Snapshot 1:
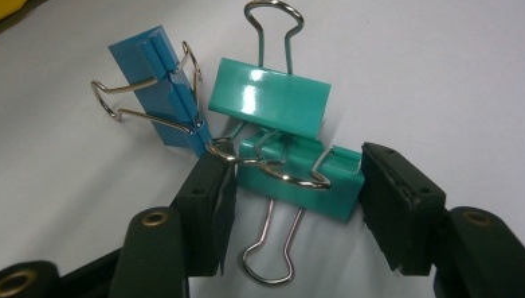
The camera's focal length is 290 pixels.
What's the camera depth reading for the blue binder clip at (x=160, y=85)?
Approximately 96 millimetres.
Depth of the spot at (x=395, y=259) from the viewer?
Approximately 73 millimetres.
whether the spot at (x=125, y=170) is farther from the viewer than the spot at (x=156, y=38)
Yes.
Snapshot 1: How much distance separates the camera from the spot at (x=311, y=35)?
Approximately 161 millimetres.
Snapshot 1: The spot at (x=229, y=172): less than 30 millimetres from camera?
No.
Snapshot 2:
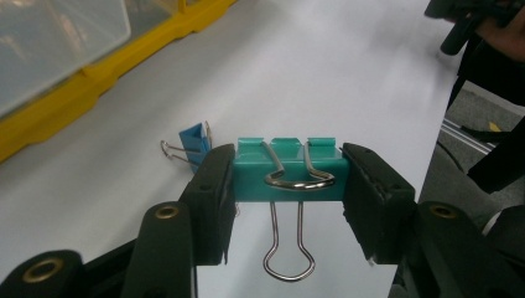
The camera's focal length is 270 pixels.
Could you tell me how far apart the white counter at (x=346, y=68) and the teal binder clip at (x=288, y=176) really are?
Approximately 277 millimetres.
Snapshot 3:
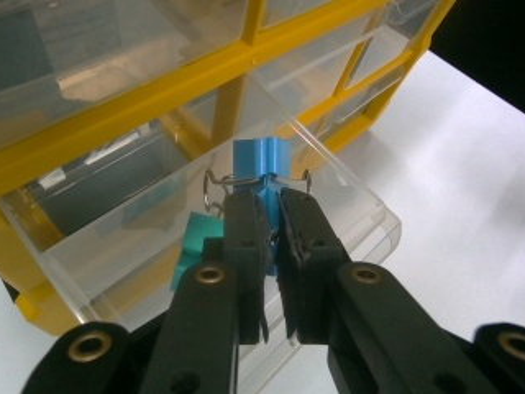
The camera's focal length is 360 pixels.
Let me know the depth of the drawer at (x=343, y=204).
Approximately 161 millimetres.
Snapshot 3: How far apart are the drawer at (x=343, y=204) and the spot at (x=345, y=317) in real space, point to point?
Approximately 96 millimetres.
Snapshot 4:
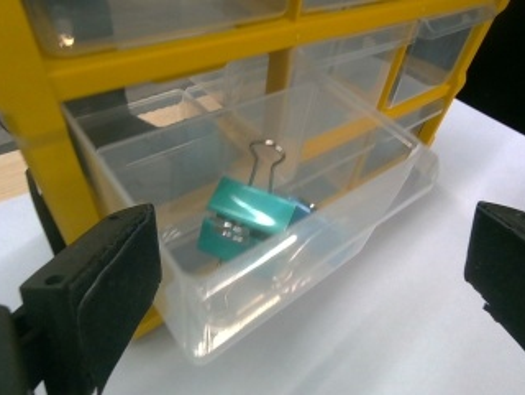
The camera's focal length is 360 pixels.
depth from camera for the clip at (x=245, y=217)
Approximately 176 millimetres.
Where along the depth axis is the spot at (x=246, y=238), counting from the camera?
Approximately 177 millimetres.
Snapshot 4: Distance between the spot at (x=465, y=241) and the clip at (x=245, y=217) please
Approximately 311 millimetres.
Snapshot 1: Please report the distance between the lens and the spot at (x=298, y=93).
Approximately 105 millimetres.
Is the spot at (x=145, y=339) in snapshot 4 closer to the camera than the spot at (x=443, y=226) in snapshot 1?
No.
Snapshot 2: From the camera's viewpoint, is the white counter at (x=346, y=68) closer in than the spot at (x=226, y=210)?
No.
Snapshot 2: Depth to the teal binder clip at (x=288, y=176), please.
Approximately 94 millimetres.
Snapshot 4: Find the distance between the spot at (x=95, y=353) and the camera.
Approximately 67 millimetres.
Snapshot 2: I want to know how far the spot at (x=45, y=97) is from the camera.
Approximately 210 millimetres.
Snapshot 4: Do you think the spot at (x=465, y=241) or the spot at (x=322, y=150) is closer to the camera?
The spot at (x=322, y=150).
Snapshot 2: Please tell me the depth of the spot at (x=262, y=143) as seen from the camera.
Approximately 106 millimetres.
